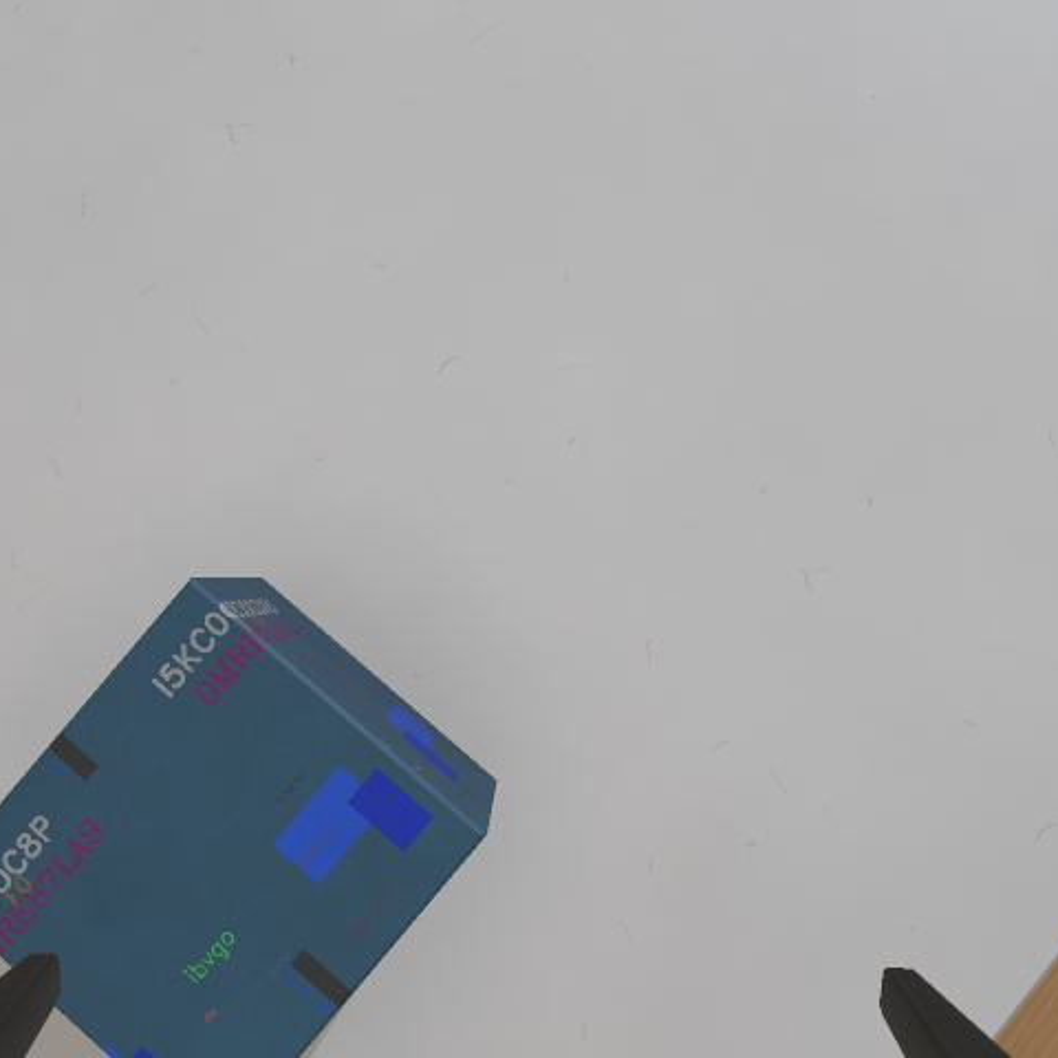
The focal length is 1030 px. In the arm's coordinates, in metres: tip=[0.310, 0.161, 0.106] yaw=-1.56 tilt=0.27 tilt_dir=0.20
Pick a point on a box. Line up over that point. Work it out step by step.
Box: at (221, 834)
Spot straight below the gripper: (502, 779)
Offset right in the picture ≈ -0.047 m
Offset up in the picture ≈ -0.001 m
Picture right, in the arm's axes = (cos(yaw), sin(yaw)) = (cos(-1.56), sin(-1.56)) = (0.011, -1.000)
Picture up, in the arm's axes = (-sin(yaw), cos(yaw)) = (1.000, 0.011)
Move = offset right × picture right + offset up × picture up = -0.047 × (0.011, -1.000) + (-0.001) × (1.000, 0.011) = (-0.002, 0.047) m
New position = tip + move = (0.310, 0.161) + (-0.002, 0.047) = (0.308, 0.208) m
Length of the move = √((-0.002)² + 0.047²) = 0.047 m
Lined up before the move (within 0.02 m)? 0.047 ≥ 0.02, so no
